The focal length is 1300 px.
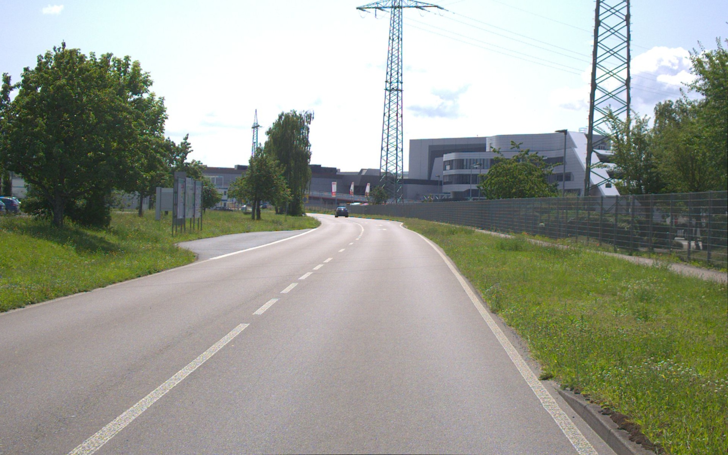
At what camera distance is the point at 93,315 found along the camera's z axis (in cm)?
1825

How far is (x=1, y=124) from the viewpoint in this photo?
129 feet

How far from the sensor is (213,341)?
48.0 feet

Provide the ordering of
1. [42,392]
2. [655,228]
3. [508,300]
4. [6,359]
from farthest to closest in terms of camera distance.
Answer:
[655,228], [508,300], [6,359], [42,392]

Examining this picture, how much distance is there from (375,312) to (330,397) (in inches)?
327

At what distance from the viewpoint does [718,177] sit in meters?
39.3

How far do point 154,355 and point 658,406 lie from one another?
5990mm

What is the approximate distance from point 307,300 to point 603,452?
12787 mm

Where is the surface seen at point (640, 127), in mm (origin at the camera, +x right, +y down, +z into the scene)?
(10370, -3508, 48279)

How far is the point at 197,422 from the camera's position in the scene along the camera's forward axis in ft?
30.0

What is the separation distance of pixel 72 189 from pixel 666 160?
19932mm

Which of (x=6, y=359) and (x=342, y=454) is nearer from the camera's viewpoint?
(x=342, y=454)

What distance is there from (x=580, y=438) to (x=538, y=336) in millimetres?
6500

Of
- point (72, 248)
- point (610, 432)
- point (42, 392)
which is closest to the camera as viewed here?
point (610, 432)

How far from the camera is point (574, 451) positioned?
827 cm

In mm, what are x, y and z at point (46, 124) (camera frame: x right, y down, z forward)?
(-9451, -2915, 38939)

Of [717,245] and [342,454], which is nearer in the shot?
[342,454]

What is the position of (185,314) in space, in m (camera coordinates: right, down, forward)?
(-2.44, 1.27, 18.03)

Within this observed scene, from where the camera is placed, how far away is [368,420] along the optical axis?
9.34m

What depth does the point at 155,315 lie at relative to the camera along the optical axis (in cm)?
1806

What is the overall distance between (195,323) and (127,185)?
23792 mm

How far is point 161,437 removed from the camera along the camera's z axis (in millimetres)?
8540

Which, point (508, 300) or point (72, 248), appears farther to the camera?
point (72, 248)
